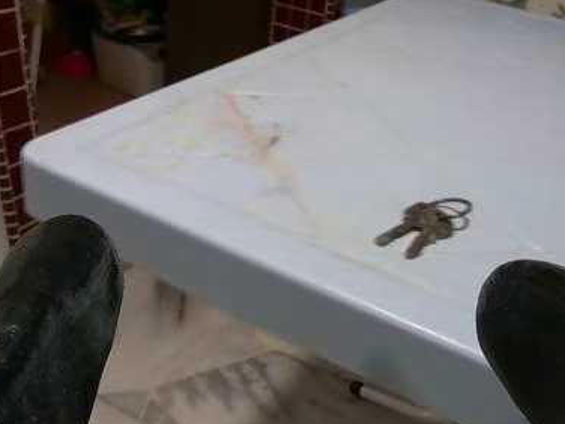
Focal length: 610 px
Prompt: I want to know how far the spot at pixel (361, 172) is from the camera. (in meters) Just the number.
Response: 0.389

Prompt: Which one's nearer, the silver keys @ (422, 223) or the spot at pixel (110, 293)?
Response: spot at pixel (110, 293)

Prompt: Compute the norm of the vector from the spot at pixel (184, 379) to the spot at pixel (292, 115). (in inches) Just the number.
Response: 30.6

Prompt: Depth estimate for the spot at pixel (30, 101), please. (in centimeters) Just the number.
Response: 79.1

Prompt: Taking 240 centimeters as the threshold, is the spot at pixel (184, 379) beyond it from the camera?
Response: no

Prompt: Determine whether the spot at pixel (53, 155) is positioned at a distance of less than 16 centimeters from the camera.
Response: no

